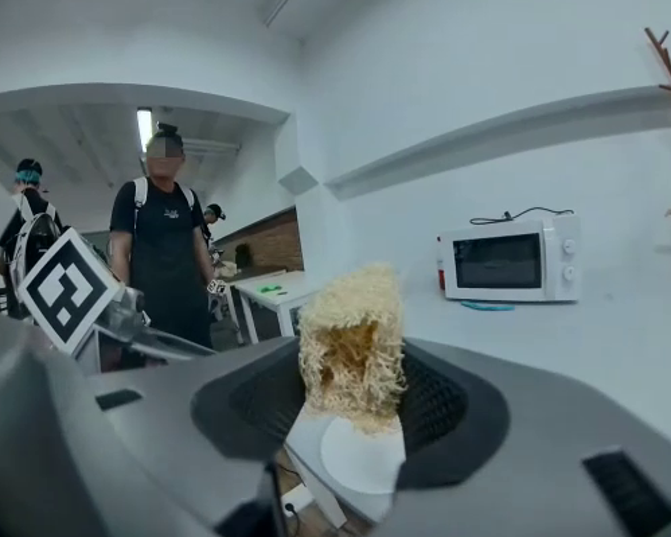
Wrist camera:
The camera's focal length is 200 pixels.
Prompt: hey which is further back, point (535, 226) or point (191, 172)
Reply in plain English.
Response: Probably point (191, 172).

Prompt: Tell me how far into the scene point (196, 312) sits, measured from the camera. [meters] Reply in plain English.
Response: 0.919 m from the camera.

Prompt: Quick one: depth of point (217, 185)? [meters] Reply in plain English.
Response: Estimated at 4.015 m.

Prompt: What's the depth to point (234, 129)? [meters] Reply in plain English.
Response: 2.787 m or so.

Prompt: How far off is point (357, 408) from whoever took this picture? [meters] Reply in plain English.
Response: 0.089 m, roughly.

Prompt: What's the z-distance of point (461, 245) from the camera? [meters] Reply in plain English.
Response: Its depth is about 0.587 m.

